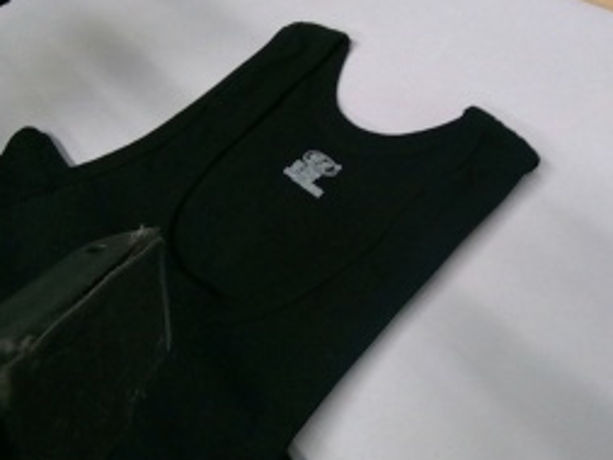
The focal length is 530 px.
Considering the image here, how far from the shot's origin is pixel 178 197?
0.317 m

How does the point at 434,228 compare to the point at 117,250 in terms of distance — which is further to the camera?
the point at 434,228

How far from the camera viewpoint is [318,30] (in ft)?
1.171

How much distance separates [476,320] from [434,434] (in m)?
0.051

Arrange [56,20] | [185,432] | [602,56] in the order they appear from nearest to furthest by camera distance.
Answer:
[185,432], [602,56], [56,20]

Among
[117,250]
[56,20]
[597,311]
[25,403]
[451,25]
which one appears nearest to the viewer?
[25,403]

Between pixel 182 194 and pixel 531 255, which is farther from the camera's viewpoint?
pixel 182 194

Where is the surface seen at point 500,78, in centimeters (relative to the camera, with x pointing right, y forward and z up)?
(11.4, 29.3, 8.9)

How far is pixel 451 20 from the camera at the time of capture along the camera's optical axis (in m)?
0.330

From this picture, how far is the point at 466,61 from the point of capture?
30.8 cm

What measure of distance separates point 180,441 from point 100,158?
0.644ft

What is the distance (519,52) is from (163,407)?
27.2 centimetres

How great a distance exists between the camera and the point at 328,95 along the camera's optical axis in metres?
0.324

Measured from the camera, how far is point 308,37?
14.03 inches

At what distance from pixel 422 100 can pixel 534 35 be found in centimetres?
8.2

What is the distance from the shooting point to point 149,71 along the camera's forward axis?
39.6 cm

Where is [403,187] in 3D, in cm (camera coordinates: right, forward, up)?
(5.1, 27.2, 2.2)

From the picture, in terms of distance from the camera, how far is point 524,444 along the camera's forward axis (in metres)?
0.198

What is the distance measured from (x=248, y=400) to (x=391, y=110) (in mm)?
177

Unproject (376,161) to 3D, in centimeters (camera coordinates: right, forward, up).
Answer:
(3.9, 28.7, 3.8)

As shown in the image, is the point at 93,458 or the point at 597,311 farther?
the point at 597,311

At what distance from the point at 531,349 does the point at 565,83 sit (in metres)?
0.156

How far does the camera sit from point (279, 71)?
0.346 meters
